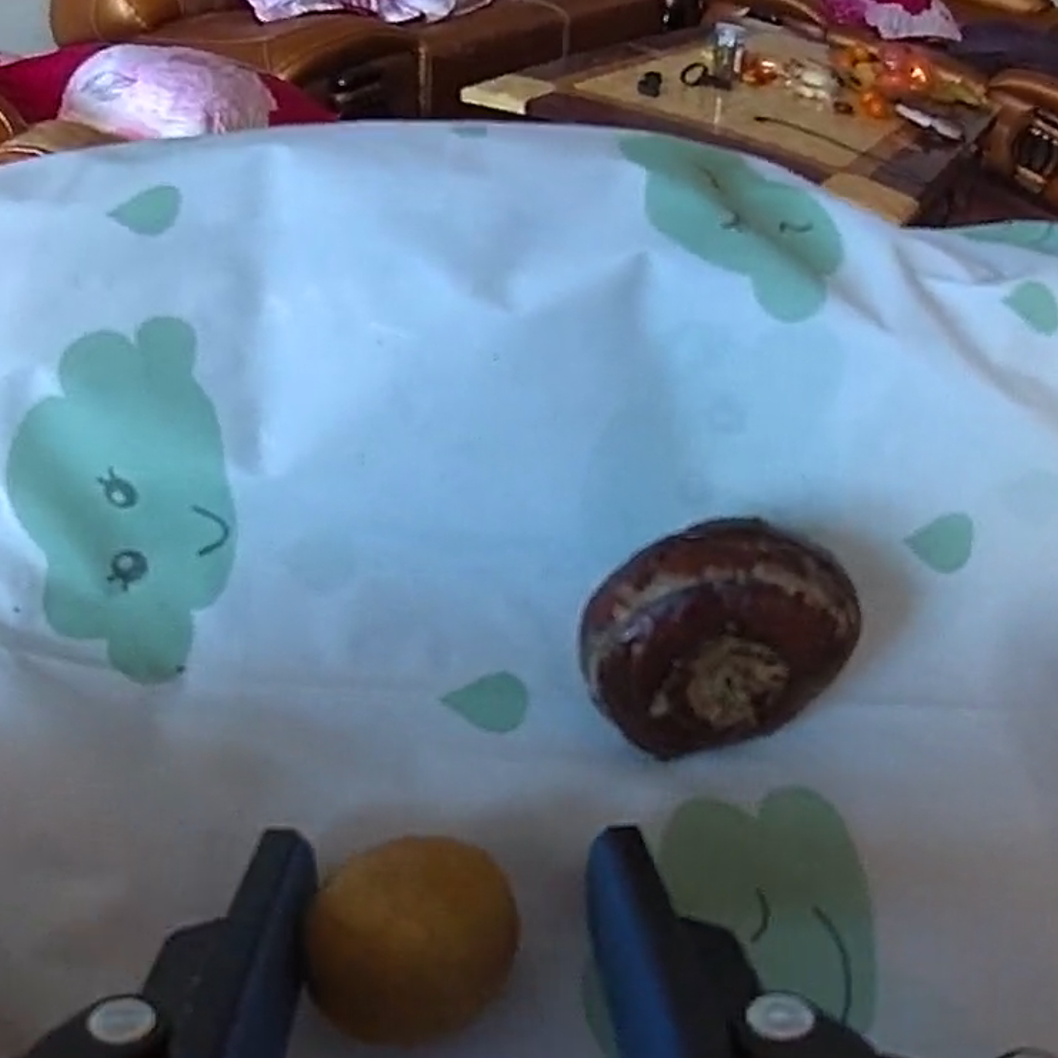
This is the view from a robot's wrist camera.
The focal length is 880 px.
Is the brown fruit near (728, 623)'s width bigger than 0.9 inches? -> yep
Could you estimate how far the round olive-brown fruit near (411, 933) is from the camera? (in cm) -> 9.9
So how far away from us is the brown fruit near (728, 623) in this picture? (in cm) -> 11.9
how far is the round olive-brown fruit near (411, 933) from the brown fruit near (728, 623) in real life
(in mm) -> 60
